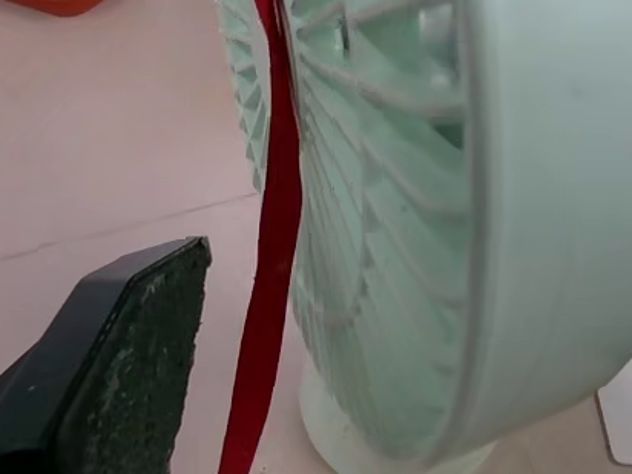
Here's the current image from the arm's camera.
How far is the red ribbon @ [269, 201] from where the picture was taken (mm)?
110
Could you estimate how far the point at [451, 390] is from the camera (mm)?
63
How far is the point at [568, 16] to the red ribbon @ [269, 201] (mm)?
70
Where along the depth axis is the point at [583, 88], counting from the camera (mm)?
49
Compute the depth of the point at [433, 295] in camera coordinates. In mm, please.
61
the depth at the point at [388, 215] (mm)?
69
Not the pixel distance, the real one: how far is the point at [583, 88] from the point at [451, 390] (mm)?
33
The point at [568, 16] and the point at [431, 424]: which of them is farther from the lens?
point at [431, 424]
